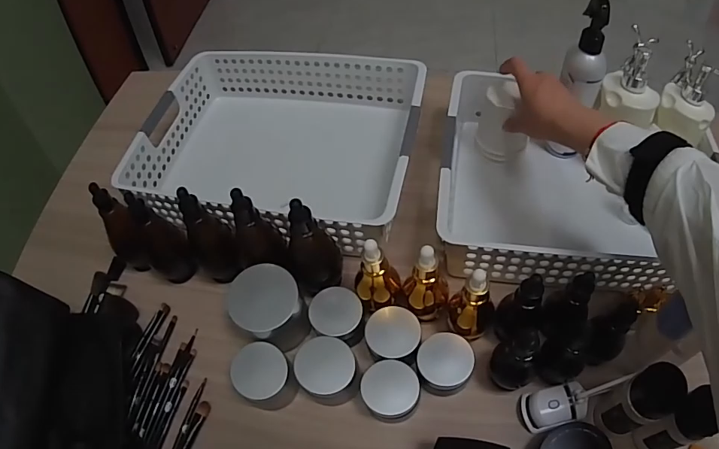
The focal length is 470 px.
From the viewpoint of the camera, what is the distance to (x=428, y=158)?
0.555 meters

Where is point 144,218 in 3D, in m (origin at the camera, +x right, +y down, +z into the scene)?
(-0.216, -0.004, 0.428)

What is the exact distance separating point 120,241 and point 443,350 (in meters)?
0.353

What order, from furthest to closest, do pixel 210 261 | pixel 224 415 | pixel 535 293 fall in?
pixel 210 261
pixel 224 415
pixel 535 293

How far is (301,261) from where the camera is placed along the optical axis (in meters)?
0.414

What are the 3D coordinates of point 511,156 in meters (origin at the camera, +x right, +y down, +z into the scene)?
(0.181, -0.081, 0.530)

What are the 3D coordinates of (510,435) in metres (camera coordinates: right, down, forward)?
(0.129, 0.191, 0.370)

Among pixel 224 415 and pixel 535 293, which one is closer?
pixel 535 293

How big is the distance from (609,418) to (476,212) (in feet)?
0.871

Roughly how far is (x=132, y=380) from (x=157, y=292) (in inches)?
4.20

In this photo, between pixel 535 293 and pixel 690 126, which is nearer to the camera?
pixel 535 293

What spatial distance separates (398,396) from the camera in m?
0.372

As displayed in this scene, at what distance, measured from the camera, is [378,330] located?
41.2 cm

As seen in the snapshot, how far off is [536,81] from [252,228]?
0.310 metres

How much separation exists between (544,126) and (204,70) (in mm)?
476

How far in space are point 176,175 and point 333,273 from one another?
28.7 centimetres

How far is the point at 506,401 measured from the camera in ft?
1.273

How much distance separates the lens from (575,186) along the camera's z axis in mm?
512

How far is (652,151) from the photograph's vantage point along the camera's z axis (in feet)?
0.925

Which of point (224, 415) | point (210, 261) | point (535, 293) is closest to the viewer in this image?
point (535, 293)

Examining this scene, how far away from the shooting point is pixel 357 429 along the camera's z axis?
0.390 meters

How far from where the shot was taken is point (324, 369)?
38.4cm
